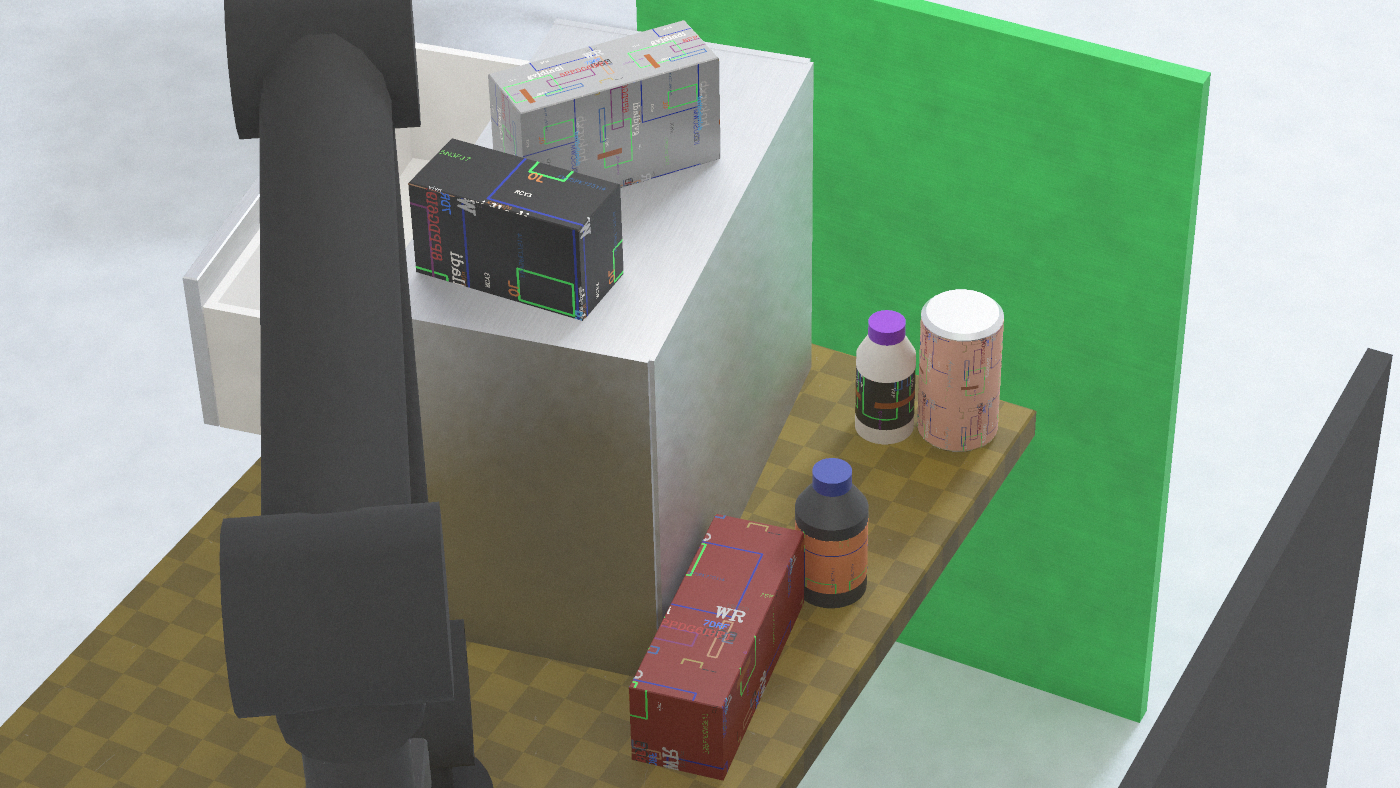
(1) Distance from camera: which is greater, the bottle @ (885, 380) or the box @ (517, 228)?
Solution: The bottle.
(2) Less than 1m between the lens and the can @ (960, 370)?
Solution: No.
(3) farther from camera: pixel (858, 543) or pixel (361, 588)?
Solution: Pixel (858, 543).
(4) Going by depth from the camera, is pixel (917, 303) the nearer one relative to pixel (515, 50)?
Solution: Yes.
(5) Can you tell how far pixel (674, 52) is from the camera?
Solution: 2.31m.
